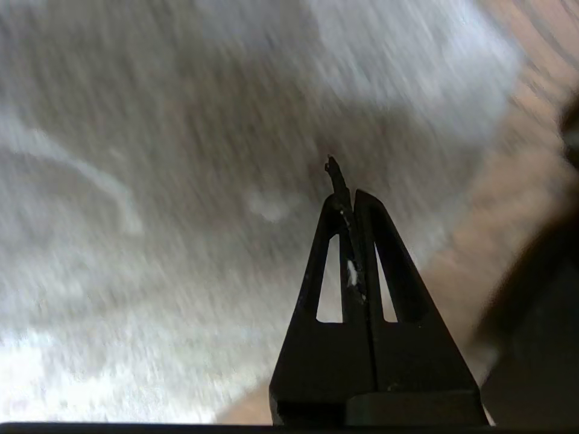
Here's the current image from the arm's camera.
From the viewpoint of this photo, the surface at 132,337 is 20 cm away.
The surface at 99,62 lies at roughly 13 cm from the camera.
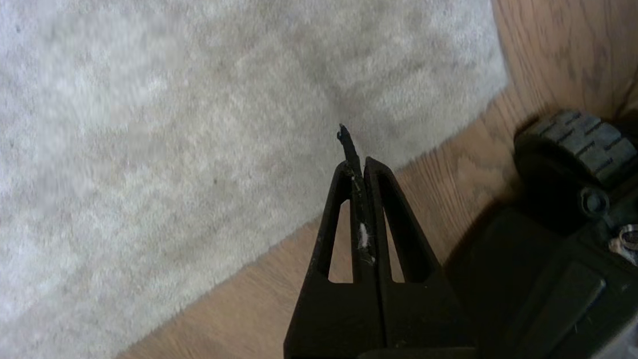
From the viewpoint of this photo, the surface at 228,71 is 33 cm away.
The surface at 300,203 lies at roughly 42 cm from the camera.
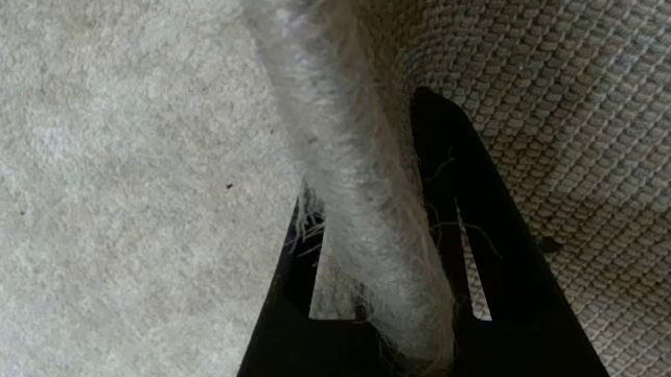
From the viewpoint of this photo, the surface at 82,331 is 32 cm away.
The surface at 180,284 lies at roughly 29 cm from the camera.
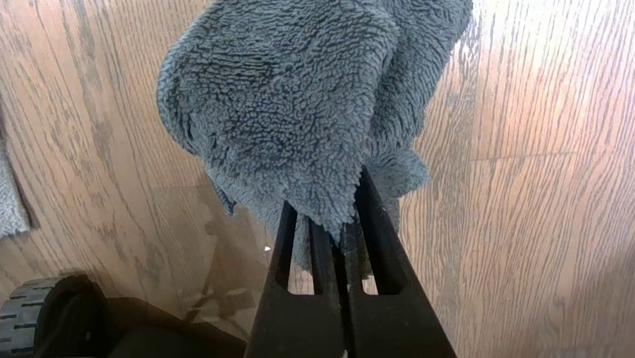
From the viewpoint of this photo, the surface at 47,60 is 42 cm away.
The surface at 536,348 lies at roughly 59 cm from the camera.
